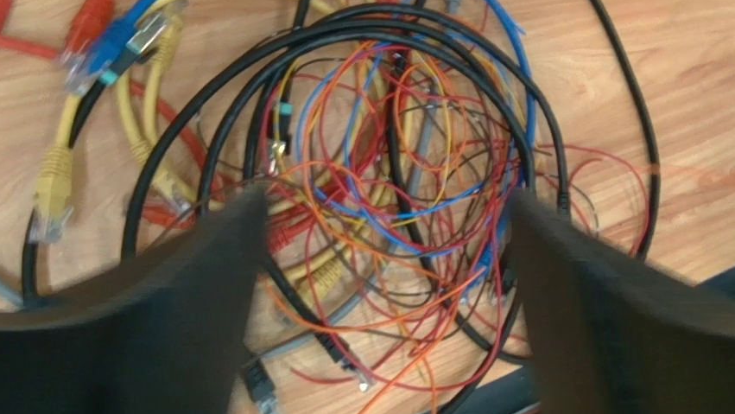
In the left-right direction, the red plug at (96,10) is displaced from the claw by 15 cm to the left.
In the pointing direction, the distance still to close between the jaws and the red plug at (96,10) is 14 cm.
